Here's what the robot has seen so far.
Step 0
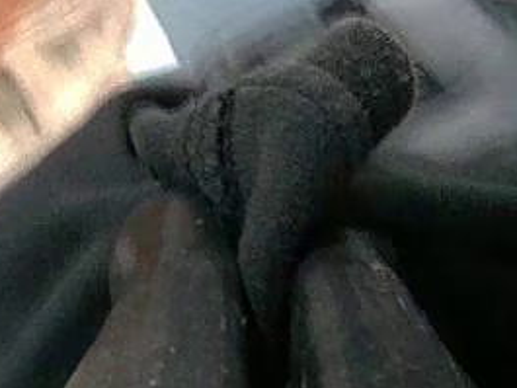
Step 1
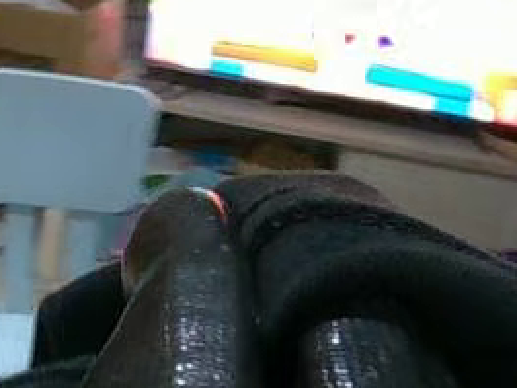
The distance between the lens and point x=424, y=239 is 7.4 cm.
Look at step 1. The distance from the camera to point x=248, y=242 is 7.7 cm.
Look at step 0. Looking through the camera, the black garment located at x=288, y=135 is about 8.1 cm away.
